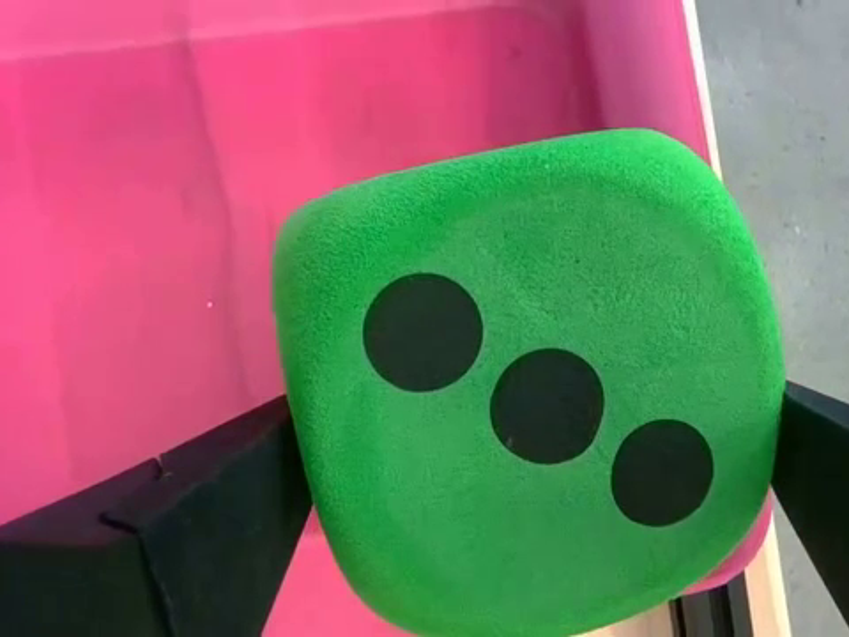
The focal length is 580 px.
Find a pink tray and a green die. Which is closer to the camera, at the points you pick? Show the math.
Pink tray: pixel (151, 121), depth ≈ 18.7 cm
Green die: pixel (524, 306), depth ≈ 8.6 cm
Compare the depths: 8.6 < 18.7
Closer to the camera: green die
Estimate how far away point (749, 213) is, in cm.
108.0
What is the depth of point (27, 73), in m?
0.18
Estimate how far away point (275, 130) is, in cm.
19.1
